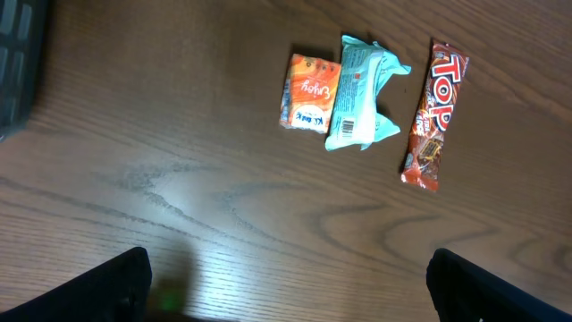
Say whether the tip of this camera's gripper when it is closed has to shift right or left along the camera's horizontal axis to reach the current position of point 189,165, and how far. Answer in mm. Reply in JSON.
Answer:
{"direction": "left", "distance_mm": 107}

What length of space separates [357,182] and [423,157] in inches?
3.44

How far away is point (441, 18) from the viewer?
35.3cm

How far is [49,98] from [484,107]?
0.508m

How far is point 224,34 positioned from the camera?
303 millimetres

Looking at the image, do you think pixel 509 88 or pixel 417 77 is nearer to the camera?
pixel 417 77

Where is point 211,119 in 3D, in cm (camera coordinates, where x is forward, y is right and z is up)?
(31.4, -8.3, 4.6)

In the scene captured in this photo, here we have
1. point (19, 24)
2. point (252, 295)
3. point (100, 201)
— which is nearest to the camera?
point (19, 24)

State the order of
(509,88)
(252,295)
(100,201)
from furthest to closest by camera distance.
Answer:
(509,88)
(252,295)
(100,201)

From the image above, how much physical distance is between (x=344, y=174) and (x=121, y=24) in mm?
287

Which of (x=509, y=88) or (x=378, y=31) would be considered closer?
(x=378, y=31)

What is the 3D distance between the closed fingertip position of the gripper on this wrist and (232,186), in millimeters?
244

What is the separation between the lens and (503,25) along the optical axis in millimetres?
375

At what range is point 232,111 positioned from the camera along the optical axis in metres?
0.318

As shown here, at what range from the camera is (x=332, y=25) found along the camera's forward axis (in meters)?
0.326

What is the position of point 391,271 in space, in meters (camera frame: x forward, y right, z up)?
(0.398, 0.143, -0.151)

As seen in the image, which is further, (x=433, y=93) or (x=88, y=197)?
(x=433, y=93)

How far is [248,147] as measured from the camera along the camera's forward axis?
32.8 centimetres

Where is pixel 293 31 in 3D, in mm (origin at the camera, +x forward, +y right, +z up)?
(318, 6, 143)

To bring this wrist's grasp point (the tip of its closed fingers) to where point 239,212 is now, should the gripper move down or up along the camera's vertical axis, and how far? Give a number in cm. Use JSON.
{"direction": "down", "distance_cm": 2.5}

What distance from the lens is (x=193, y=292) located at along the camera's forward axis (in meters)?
0.342

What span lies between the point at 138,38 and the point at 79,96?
0.080 metres

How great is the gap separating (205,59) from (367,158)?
22.1 centimetres

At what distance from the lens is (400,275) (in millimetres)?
403

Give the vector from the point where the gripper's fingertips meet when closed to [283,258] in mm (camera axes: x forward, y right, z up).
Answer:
(264, -5, -86)

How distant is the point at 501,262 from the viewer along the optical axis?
0.440 meters

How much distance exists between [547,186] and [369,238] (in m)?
0.297
